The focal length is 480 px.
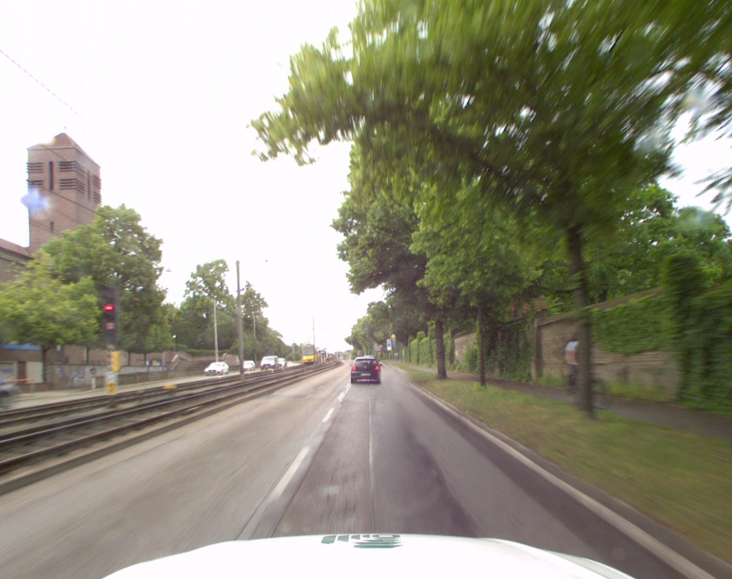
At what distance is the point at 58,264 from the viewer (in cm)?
4087

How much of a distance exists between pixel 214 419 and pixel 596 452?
829 cm

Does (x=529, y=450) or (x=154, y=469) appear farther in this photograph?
(x=529, y=450)

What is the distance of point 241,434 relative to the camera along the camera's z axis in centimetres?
893

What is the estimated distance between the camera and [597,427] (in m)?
7.40

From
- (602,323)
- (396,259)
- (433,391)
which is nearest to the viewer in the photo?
(602,323)

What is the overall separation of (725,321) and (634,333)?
3366 millimetres

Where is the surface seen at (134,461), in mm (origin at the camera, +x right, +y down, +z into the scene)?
(-3375, 2461, 6684)

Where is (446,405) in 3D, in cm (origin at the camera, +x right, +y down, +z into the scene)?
(221, 320, 1312)

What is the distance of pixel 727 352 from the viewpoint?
915cm

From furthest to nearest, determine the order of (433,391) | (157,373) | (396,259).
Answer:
(157,373) > (396,259) > (433,391)

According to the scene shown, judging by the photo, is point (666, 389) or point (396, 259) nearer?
point (666, 389)

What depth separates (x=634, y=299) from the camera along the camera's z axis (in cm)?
1244

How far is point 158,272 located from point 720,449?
151 feet

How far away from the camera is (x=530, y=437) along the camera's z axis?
7273mm

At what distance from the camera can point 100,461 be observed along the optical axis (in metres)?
6.65

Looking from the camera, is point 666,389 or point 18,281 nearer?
point 666,389

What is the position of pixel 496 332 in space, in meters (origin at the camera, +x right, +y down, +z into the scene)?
(6.63, 2.26, 24.76)

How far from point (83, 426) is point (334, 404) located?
6536 millimetres

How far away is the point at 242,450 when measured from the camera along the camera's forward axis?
7414 mm

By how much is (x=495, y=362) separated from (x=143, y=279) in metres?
31.7

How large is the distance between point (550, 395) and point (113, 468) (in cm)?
1028

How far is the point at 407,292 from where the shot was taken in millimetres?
22965
